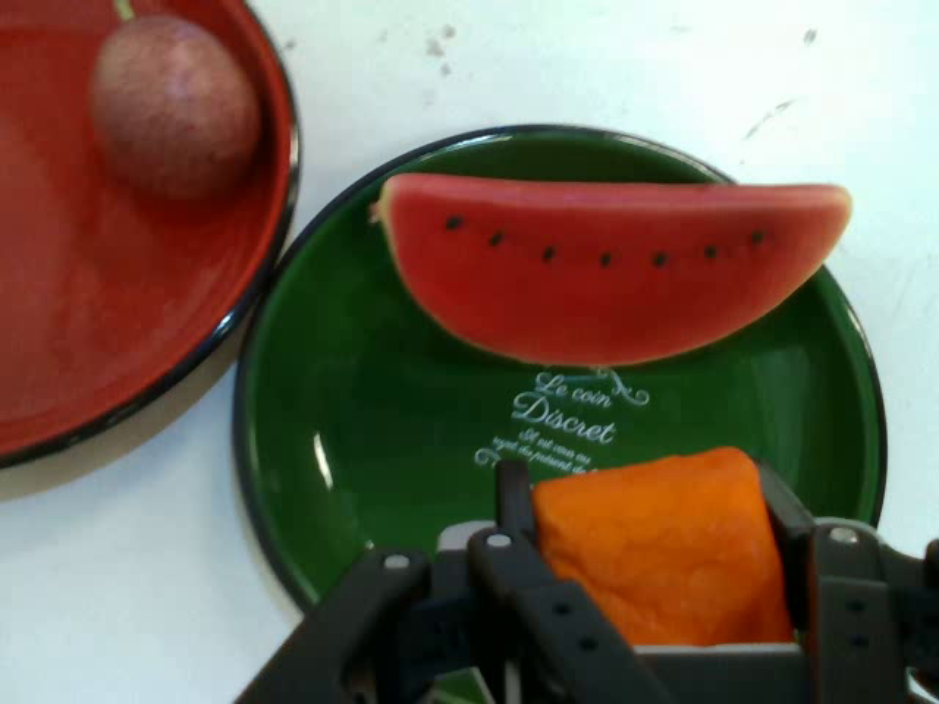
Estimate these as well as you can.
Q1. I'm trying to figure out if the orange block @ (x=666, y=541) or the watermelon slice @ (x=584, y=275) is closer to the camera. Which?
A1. the orange block

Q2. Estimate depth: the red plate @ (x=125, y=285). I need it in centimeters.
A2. approx. 34.4 centimeters

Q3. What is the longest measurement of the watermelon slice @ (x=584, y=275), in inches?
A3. approx. 5.4 inches

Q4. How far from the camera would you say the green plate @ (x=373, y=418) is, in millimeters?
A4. approx. 330 millimeters

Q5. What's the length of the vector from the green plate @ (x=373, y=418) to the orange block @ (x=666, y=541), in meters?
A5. approx. 0.192 meters

